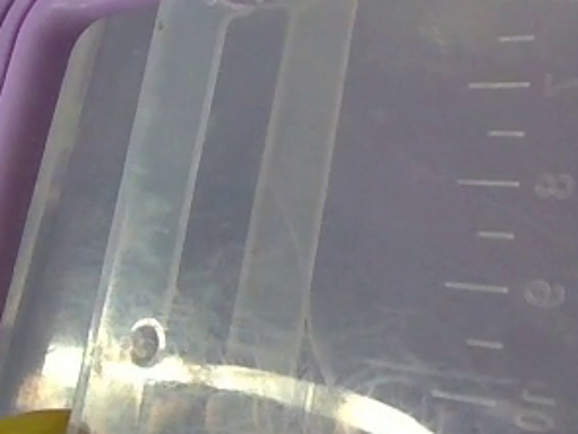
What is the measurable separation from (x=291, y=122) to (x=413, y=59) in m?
0.018

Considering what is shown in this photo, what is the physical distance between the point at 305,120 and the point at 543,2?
0.035 m

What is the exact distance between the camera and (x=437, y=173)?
0.093m

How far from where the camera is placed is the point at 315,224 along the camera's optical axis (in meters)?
0.099

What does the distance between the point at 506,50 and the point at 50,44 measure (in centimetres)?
7.2

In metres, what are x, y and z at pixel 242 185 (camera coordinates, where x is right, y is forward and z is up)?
(-0.006, 0.103, 0.004)

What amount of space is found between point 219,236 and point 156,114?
0.067ft

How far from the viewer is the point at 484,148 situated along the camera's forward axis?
91 millimetres

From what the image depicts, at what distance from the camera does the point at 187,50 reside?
10.9 centimetres

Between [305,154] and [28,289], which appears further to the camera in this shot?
[28,289]

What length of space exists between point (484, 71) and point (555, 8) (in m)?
0.012

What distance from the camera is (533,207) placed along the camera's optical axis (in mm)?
87

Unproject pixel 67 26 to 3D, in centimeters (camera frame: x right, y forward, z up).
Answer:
(-3.5, 12.4, 3.0)

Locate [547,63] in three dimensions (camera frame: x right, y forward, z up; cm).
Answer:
(3.1, 9.0, 1.9)

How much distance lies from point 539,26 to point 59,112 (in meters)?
0.077

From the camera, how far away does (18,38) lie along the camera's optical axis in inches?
4.96

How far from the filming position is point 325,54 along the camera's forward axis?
10.4 cm

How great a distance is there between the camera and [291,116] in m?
0.103

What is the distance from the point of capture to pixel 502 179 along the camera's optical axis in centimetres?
8.9
